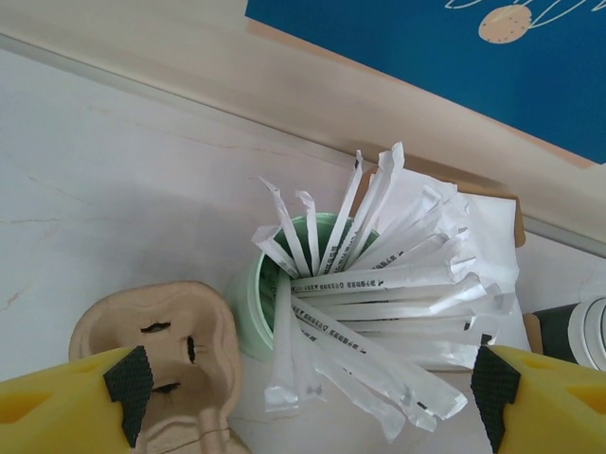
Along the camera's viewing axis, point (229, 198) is 39.7 cm out.
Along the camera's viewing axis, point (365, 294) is 23.7 cm out.
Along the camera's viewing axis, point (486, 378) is 8.7 cm out.
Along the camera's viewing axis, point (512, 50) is 30.1 cm out.
